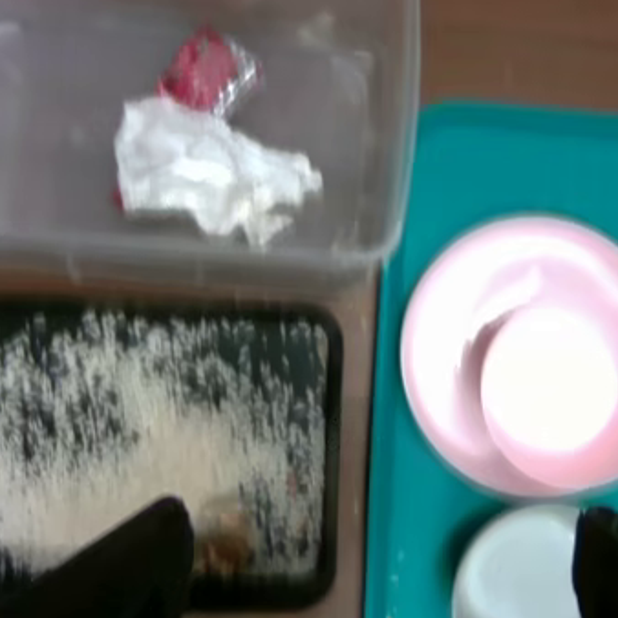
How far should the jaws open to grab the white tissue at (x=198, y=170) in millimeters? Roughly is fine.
roughly 68 mm
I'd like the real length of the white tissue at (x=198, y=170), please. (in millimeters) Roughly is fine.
roughly 120 mm
